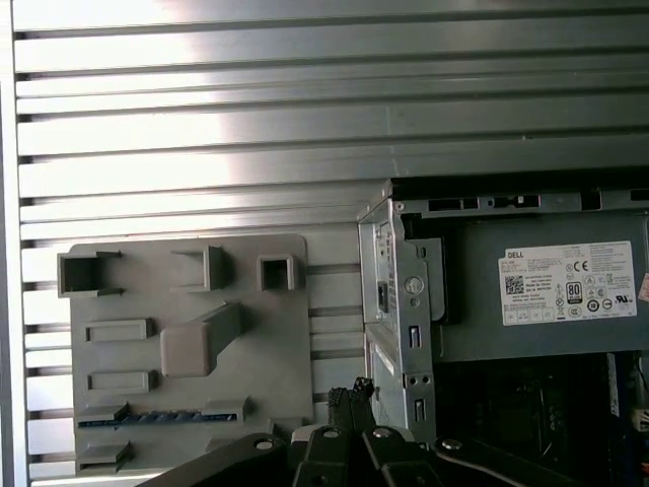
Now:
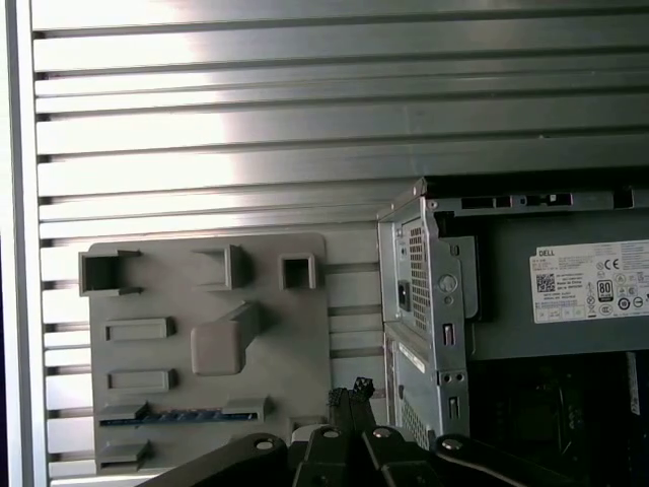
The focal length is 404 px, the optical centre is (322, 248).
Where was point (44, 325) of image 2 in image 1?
[25, 326]
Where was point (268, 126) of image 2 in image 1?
[249, 127]
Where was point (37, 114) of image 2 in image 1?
[18, 115]
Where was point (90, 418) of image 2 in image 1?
[71, 419]
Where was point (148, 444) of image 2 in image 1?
[128, 445]
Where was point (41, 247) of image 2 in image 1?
[22, 248]
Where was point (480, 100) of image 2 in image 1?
[462, 101]
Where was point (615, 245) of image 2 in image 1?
[583, 246]
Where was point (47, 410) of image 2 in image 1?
[28, 411]
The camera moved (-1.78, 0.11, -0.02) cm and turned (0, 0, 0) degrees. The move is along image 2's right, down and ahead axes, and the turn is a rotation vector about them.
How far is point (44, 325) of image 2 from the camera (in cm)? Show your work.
Match in image 1: (25, 326)
Lens distortion: small
Without the rotation = (25, 326) rotated by (0, 0, 0) degrees = (25, 326)
Parallax in x = 25 - 44 = -19 px
Pixels from centre = 25 - 322 = -297 px
Depth = (focal length * move right - pixels from centre * move ahead) / parallax = (404 * (-1.78) - (-297) * (-0.02)) / (-19) = (-719.12 - 5.94) / (-19) = -725.06 / (-19) = 38.2 cm
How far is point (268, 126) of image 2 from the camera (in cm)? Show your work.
Match in image 1: (249, 127)
Lens distortion: small
Without the rotation = (249, 127) rotated by (0, 0, 0) degrees = (249, 127)
Parallax in x = 249 - 268 = -19 px
Pixels from centre = 249 - 322 = -73 px
Depth = (focal length * move right - pixels from centre * move ahead) / parallax = (404 * (-1.78) - (-73) * (-0.02)) / (-19) = (-719.12 - 1.46) / (-19) = -720.58 / (-19) = 37.9 cm
